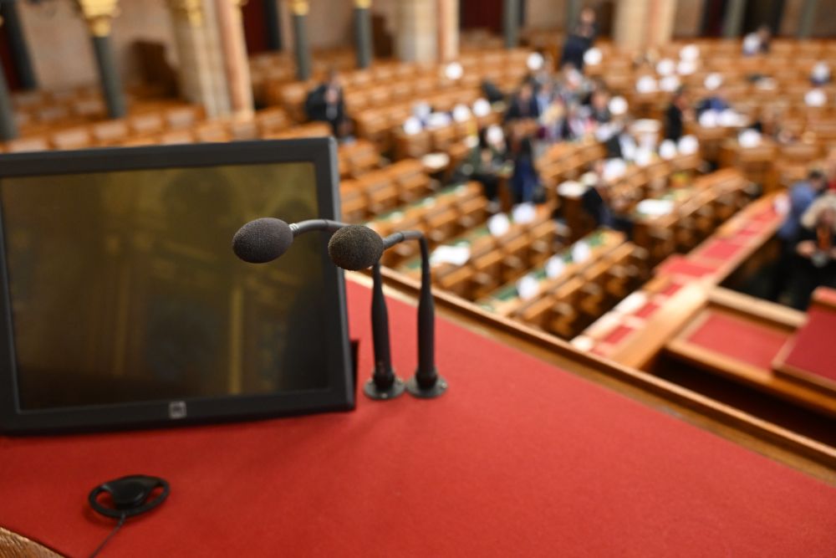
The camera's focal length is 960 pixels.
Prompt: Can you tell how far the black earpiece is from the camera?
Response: About 79.1 cm.

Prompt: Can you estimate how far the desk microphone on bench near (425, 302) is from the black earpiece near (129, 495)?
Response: About 30.3 cm.

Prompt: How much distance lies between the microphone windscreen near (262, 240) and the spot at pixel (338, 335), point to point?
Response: About 17.0 cm.

